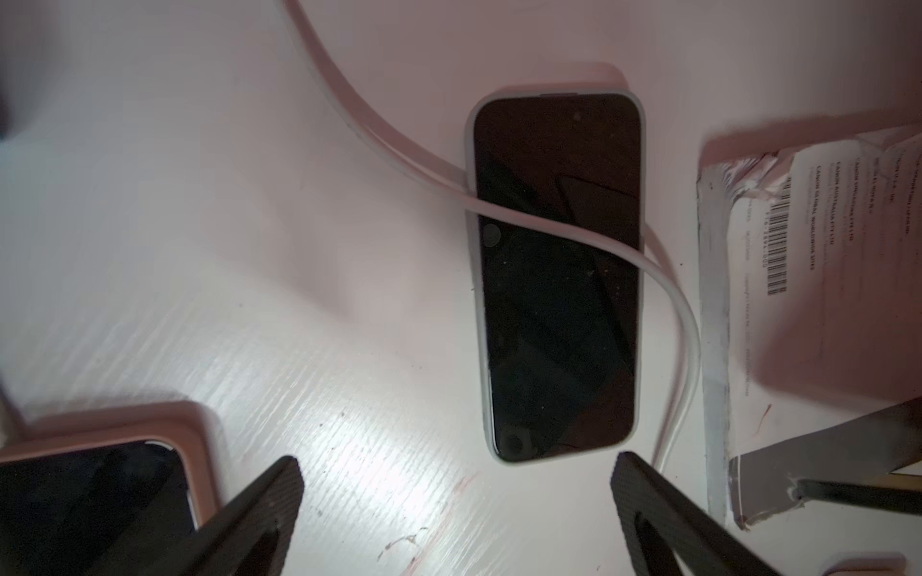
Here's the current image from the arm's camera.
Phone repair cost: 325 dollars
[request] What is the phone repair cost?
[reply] 325 dollars
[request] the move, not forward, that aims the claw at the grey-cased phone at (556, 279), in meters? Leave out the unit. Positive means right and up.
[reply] +0.042, +0.028
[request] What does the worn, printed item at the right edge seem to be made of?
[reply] It seems to be made of paper or card.
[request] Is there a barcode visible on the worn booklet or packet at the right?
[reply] Yes, a barcode is printed on it.
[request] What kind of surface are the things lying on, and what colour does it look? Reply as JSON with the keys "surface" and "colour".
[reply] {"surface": "tabletop", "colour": "white"}
